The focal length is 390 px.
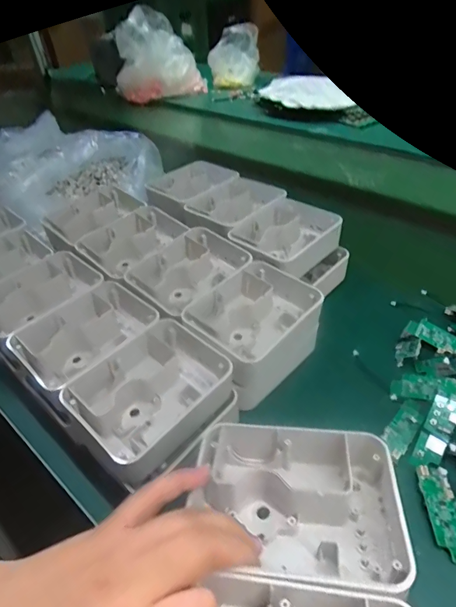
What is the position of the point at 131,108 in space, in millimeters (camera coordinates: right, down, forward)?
(-275, -557, 1118)

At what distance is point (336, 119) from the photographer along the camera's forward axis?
928 millimetres

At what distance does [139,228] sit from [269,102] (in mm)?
700

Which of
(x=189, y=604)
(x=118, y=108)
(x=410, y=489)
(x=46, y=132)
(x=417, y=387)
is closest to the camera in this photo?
(x=189, y=604)

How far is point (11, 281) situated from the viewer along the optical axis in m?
0.440

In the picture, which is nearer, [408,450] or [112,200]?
[408,450]

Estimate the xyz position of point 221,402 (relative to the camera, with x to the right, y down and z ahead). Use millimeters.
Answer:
(-6, 93, 369)

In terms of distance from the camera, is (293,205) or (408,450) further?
(293,205)

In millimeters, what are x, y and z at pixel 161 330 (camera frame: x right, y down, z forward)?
(-67, 27, 393)

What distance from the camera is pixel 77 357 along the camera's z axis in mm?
408

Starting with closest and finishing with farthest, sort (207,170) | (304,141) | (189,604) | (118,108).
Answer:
(189,604), (207,170), (304,141), (118,108)

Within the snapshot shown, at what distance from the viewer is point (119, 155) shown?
0.743 meters

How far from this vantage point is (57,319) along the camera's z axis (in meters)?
0.411

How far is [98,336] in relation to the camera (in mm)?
421

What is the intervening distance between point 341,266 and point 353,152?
1.433ft

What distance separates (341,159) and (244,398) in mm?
602

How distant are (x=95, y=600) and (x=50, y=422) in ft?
2.440

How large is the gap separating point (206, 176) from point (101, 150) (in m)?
0.236

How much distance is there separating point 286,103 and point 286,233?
1.981ft

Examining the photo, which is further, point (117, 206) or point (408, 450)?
point (117, 206)

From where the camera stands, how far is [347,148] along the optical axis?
0.841 meters

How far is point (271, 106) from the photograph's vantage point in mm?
1036

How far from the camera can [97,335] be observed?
420 mm
